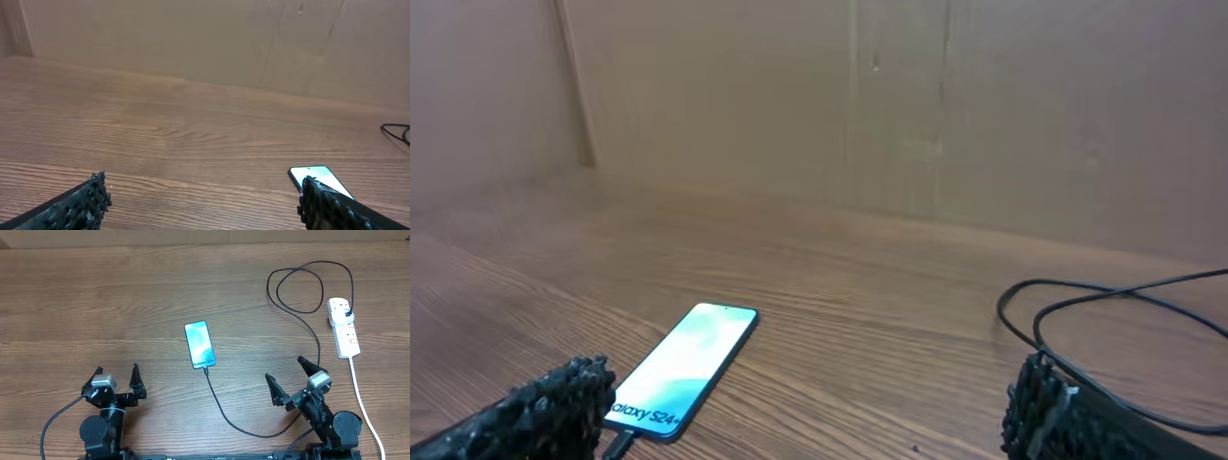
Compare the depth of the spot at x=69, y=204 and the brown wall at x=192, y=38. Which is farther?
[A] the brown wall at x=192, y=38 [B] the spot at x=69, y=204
A
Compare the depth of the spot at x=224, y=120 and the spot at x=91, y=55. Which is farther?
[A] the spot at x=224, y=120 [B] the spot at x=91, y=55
B
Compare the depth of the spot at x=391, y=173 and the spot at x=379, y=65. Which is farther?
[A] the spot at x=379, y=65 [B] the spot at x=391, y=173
A
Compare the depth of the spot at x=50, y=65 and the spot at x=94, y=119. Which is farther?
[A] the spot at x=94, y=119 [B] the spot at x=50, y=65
B
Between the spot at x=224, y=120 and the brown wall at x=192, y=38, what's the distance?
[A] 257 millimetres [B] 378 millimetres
A
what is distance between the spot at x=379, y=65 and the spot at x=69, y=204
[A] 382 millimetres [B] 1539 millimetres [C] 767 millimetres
C
